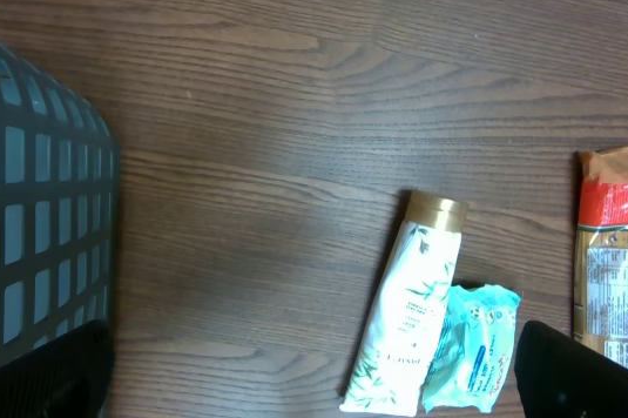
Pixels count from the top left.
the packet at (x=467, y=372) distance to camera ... 33.0 cm
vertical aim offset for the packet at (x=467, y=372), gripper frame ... down 20.2 cm
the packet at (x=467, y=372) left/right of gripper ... right
